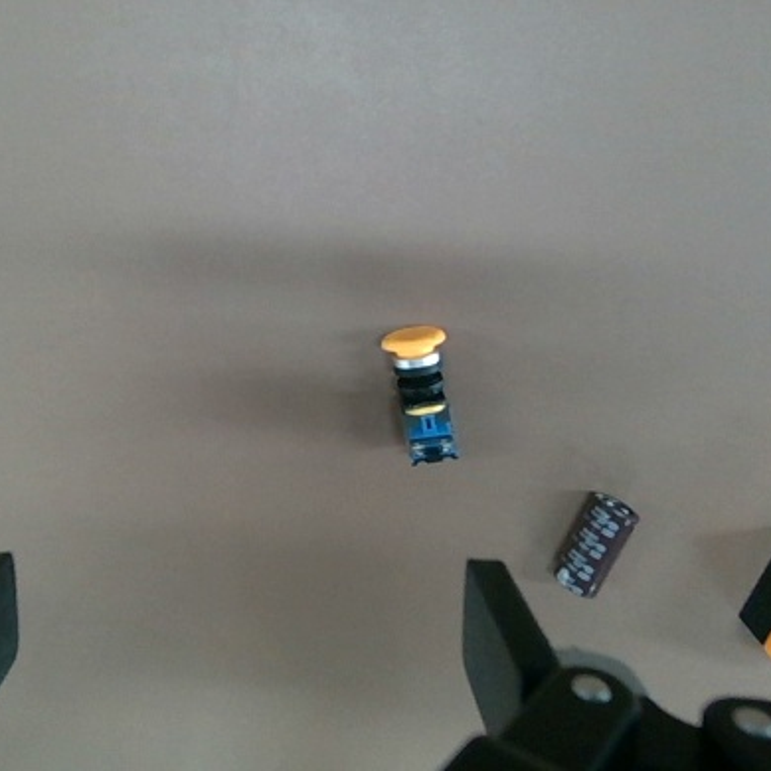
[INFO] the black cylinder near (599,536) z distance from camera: 47.6 centimeters.
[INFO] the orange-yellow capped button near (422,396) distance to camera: 46.0 centimeters.
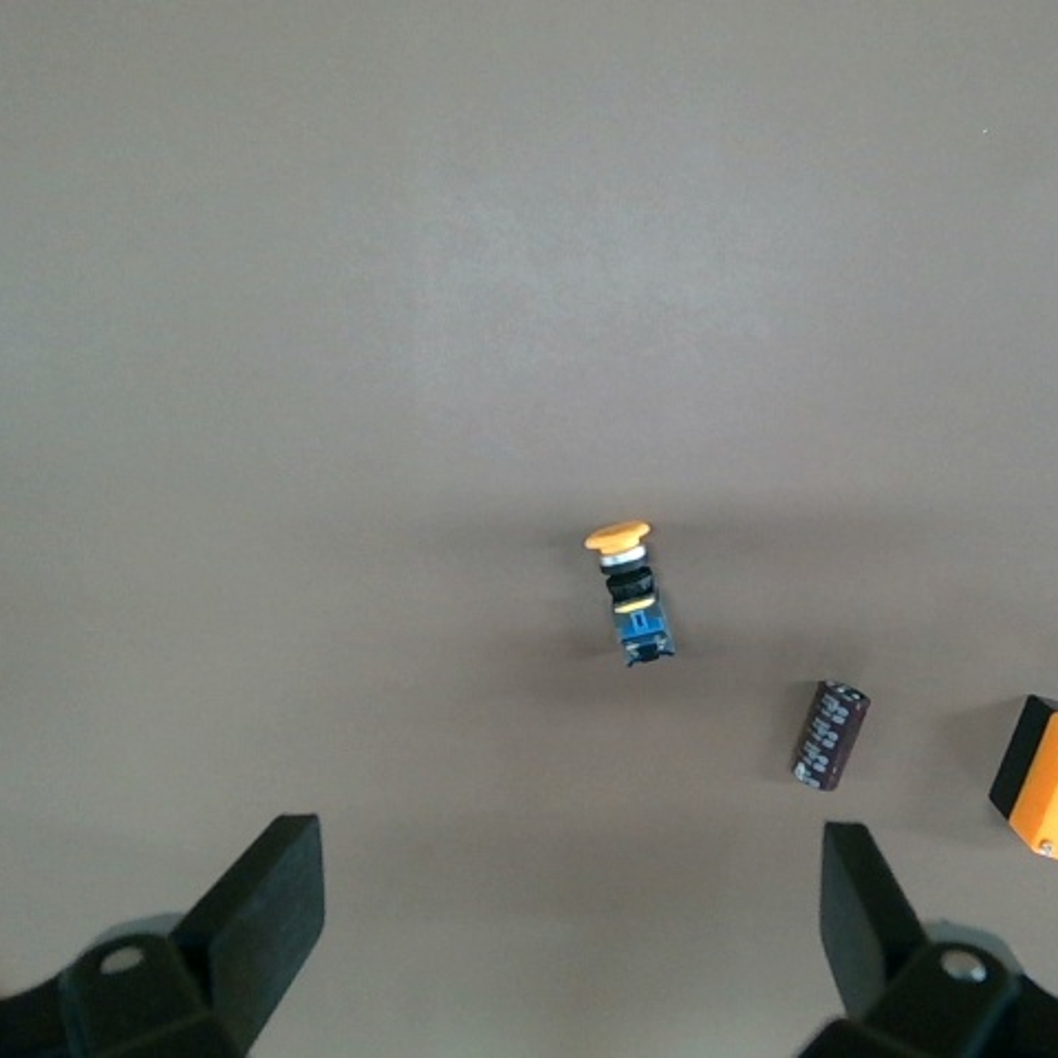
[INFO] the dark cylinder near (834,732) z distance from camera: 51.1 centimeters.
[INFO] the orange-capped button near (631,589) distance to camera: 49.4 centimeters.
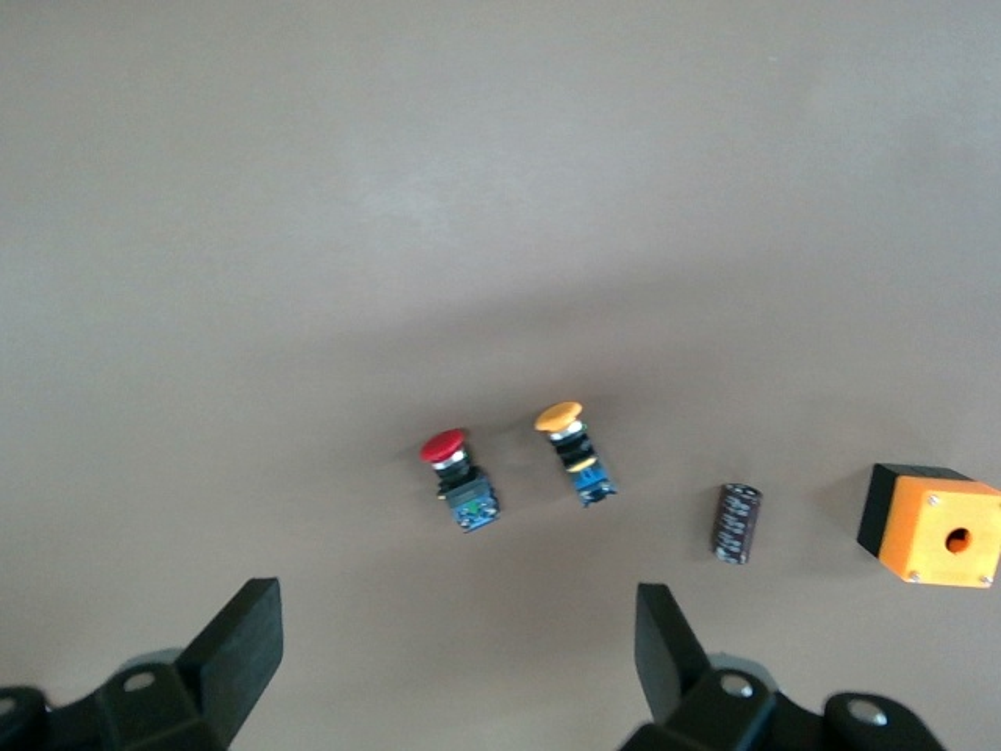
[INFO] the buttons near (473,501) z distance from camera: 48.6 centimeters.
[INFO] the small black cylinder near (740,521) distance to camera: 49.5 centimeters.
